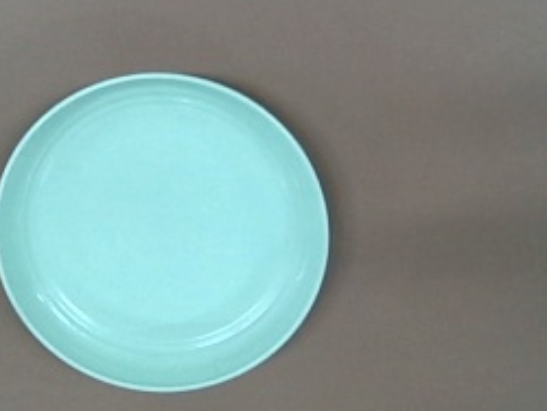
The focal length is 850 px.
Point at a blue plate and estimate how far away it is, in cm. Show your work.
Location: (163, 226)
Endpoints: (159, 75), (159, 390)
Size in the image = 390 - 75 = 315 px
Actual size ~ 19.7 cm
Distance = focal length * actual size / size in the image = 850 * 19.7 / 315 = 53.2 cm
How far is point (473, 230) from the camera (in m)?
0.520
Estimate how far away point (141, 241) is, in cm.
52.4
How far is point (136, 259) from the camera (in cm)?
52.7
